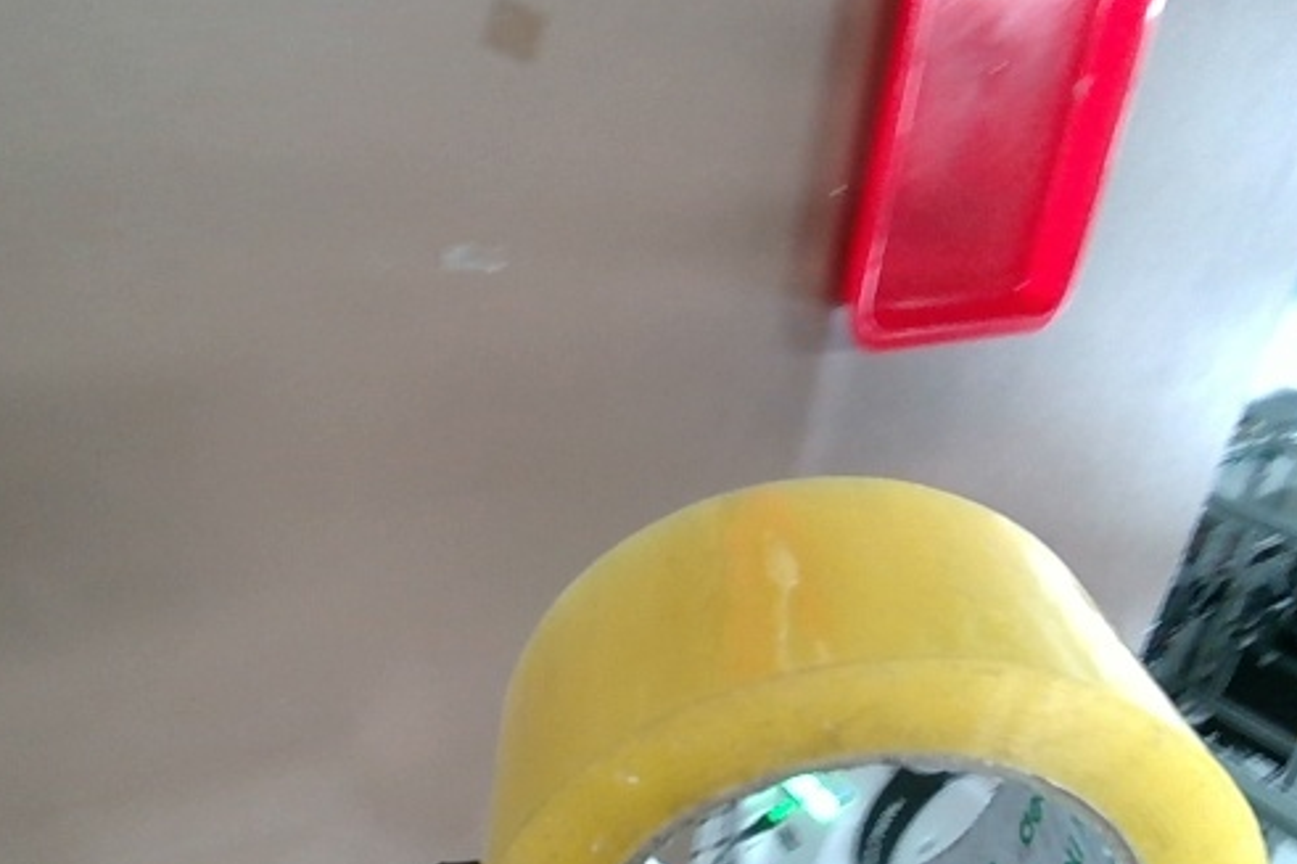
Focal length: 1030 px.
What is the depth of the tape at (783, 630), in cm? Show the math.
Actual size ≈ 9.5 cm
Opposite edges: (495, 805), (1245, 805)
Size in the image = 1245 − 495 = 750 px
Distance from the camera = focal length × actual size ÷ size in the image = 1030 × 9.5 ÷ 750 = 13.0 cm
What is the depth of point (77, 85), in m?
0.41
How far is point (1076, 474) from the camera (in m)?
1.08
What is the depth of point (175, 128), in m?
0.44
